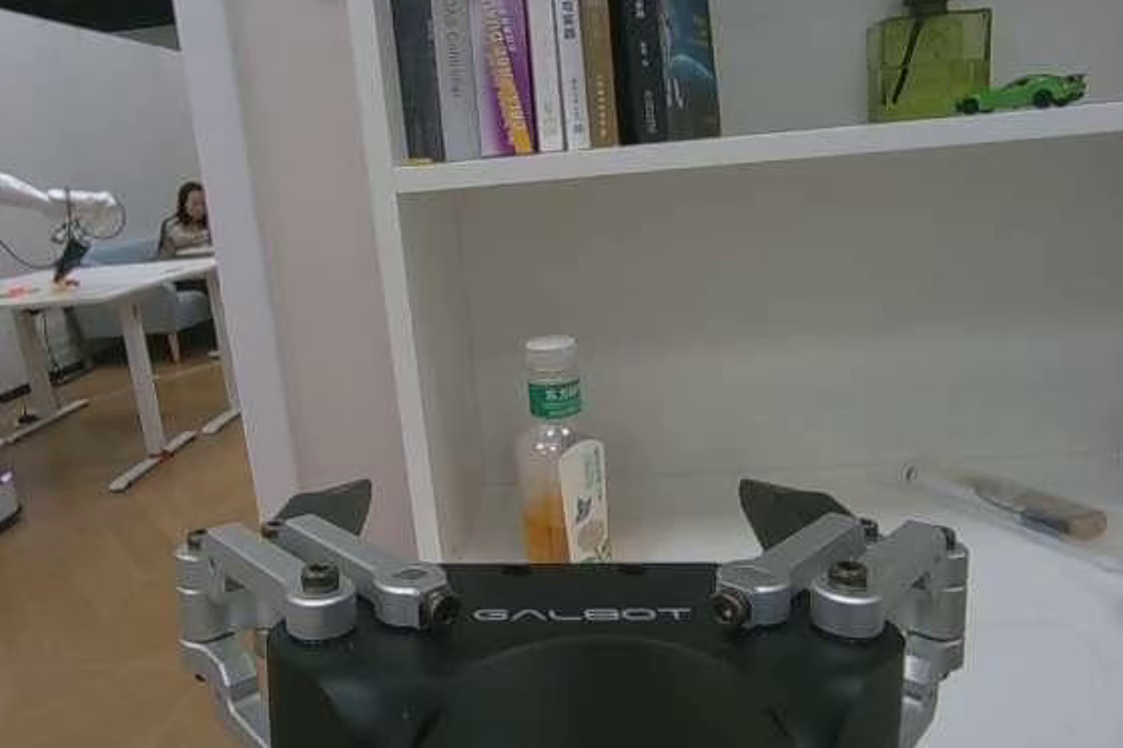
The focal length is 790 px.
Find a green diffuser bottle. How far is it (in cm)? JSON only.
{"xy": [929, 53], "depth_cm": 68.9}
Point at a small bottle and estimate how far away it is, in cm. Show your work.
Pixel: (560, 462)
Edges: (517, 452), (601, 447)
Size in pixels = √((601 − 517)² + (452 − 447)²) = 84 px
True size ≈ 6.8 cm
Depth = focal length × true size ÷ size in pixels = 790 × 6.8 ÷ 84 = 64.0 cm
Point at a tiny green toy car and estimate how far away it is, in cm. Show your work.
Pixel: (1031, 91)
Edges: (962, 97), (1086, 87)
Size in pixels = √((1086 − 962)² + (97 − 87)²) = 124 px
True size ≈ 8.7 cm
Depth = focal length × true size ÷ size in pixels = 790 × 8.7 ÷ 124 = 55.4 cm
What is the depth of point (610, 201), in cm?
78.0
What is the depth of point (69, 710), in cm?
173.2
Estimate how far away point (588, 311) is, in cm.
80.6
